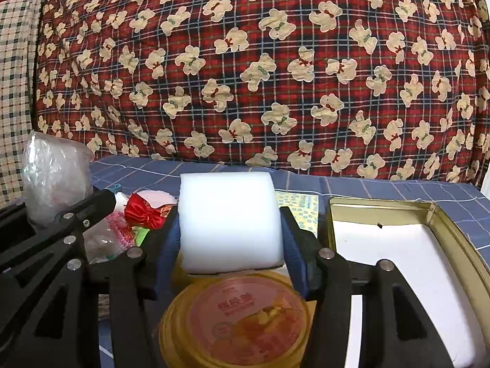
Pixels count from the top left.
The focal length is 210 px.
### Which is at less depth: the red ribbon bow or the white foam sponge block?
the white foam sponge block

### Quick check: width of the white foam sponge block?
5.3 cm

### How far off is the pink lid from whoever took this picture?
10.7 cm

